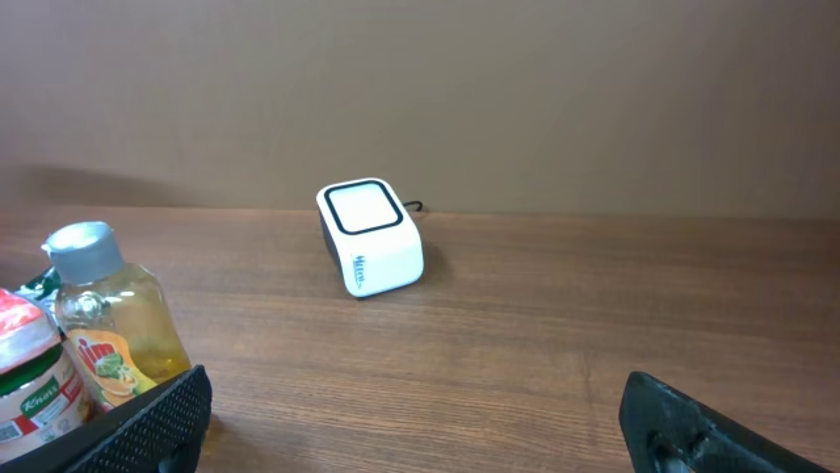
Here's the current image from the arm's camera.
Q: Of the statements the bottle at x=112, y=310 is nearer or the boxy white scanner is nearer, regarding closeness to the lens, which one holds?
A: The bottle is nearer.
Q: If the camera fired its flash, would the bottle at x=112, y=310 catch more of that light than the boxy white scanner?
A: Yes.
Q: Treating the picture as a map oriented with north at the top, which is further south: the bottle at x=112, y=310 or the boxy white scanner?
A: The bottle.
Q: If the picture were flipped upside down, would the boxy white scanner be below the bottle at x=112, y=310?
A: Yes.
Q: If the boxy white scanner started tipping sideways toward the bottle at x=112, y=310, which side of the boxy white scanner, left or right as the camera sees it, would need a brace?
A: Left.
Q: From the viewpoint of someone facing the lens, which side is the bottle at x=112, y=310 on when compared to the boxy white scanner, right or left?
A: Right.
